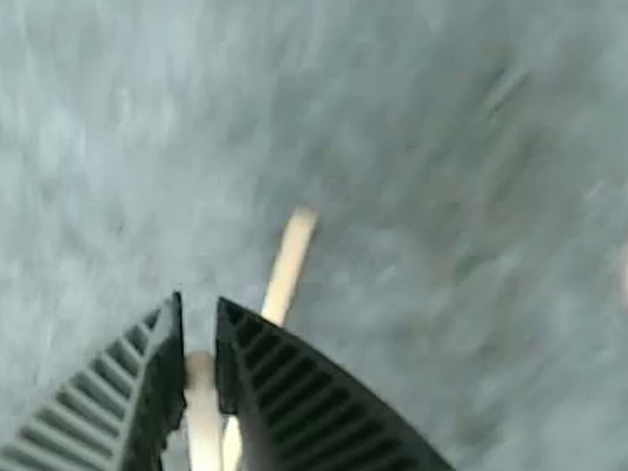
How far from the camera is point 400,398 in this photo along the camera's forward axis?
190 mm

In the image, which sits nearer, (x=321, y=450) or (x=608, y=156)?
(x=321, y=450)

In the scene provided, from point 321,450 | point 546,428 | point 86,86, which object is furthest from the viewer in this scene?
point 546,428

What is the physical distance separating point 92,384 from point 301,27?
3.81 inches

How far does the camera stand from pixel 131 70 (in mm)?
164

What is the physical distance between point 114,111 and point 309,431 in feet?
0.312

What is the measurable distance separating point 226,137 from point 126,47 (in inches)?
1.15

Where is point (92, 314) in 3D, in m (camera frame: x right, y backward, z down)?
(-0.052, -0.174, 0.019)

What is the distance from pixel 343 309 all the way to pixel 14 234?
0.079 meters

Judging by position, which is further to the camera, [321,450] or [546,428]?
[546,428]

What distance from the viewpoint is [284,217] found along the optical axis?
176mm

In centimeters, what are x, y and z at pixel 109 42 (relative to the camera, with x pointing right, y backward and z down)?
(-4.5, -16.2, -4.2)

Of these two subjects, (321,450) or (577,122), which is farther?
(577,122)

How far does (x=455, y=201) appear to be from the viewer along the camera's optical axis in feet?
0.598

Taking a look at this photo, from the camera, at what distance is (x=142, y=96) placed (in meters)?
0.165

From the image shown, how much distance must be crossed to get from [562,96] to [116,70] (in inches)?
4.06

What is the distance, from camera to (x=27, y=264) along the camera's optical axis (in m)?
0.170

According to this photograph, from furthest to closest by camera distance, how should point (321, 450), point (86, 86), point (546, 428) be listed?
point (546, 428) → point (86, 86) → point (321, 450)

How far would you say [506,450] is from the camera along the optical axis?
0.650 ft

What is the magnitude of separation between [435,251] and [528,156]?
31 mm

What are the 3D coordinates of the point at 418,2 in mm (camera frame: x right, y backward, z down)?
(23, -171, -52)

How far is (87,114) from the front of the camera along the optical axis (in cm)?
16.4

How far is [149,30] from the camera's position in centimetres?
16.3
